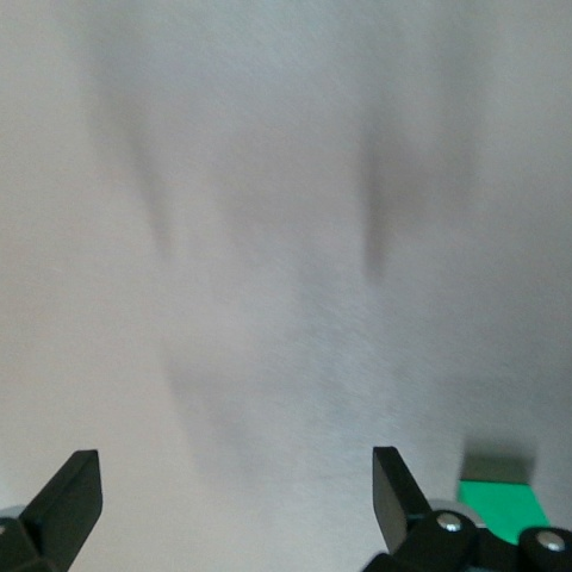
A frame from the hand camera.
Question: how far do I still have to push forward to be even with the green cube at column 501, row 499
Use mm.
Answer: 46 millimeters

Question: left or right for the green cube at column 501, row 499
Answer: right

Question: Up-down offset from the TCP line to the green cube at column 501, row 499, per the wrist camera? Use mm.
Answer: down 46 millimeters

